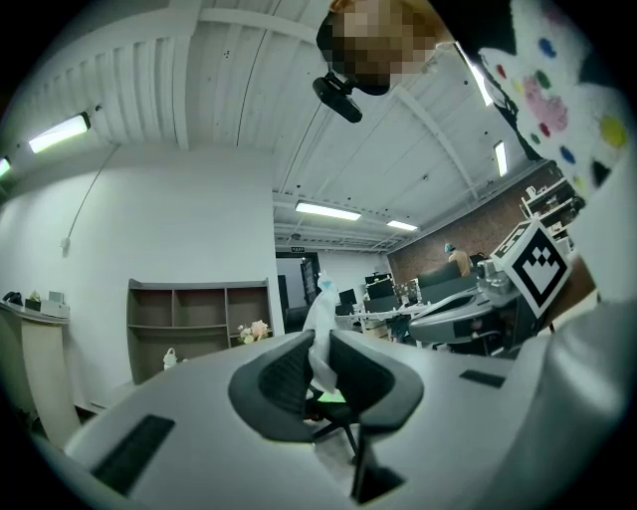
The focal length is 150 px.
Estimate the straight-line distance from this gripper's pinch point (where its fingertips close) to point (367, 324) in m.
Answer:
3.159

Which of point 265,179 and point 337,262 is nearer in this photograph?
point 265,179

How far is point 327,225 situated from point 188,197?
280.8cm

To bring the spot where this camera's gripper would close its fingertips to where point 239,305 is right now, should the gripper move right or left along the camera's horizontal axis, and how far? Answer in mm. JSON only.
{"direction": "left", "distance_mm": 504}

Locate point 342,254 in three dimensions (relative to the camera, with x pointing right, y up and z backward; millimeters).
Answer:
(766, 39, -4424)

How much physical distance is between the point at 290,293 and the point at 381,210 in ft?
10.022

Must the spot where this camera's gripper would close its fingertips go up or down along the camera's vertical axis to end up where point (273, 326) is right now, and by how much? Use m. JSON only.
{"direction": "down", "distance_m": 0.364}

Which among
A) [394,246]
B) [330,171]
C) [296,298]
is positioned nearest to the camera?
[330,171]

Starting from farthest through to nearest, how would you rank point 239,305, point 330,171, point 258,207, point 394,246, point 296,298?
point 394,246
point 296,298
point 330,171
point 258,207
point 239,305

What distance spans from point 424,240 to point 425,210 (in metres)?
1.363

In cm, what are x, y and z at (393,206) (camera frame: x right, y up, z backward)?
(165.0, 106.2, -295.1)

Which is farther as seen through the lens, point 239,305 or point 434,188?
point 434,188

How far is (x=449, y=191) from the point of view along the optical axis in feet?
8.033

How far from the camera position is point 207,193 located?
1003 mm

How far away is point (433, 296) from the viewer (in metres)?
1.613

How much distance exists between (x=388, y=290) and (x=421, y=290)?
58.5 centimetres

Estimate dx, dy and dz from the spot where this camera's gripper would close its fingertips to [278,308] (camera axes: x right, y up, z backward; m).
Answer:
(-0.275, -0.307, -0.871)

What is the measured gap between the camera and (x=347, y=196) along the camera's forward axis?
8.497 feet

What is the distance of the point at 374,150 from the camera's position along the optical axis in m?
1.709

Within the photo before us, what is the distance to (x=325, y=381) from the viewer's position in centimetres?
9.4

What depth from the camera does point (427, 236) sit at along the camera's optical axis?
13.186ft

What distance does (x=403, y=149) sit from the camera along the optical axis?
5.464ft

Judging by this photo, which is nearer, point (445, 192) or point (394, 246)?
point (445, 192)

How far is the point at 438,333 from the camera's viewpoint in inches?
4.96

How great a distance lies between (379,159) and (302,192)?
1.313 m

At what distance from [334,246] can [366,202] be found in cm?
167.9

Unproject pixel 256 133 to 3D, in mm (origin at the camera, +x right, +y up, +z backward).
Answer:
(-678, 1362, -1336)
